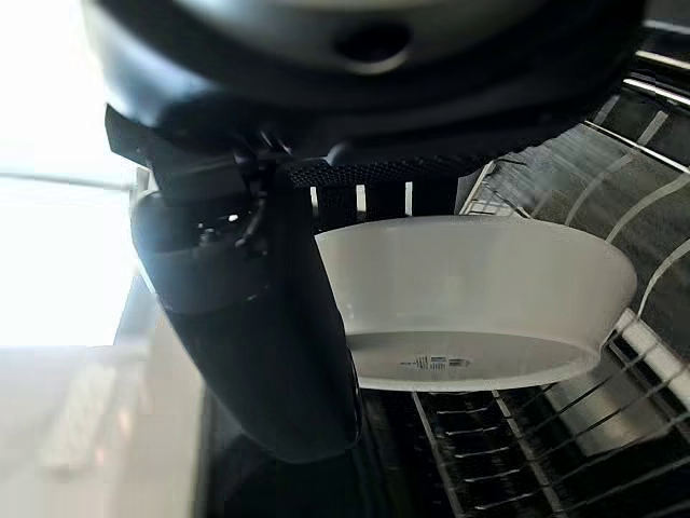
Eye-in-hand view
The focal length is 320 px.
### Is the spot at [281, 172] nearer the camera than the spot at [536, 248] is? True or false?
True

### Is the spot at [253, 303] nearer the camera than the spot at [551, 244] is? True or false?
True

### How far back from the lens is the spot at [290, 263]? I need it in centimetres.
6.2 cm

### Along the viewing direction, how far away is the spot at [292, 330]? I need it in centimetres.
6.7 cm

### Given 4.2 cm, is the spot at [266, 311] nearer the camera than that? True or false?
False

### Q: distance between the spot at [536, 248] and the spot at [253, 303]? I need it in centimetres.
9.3 cm

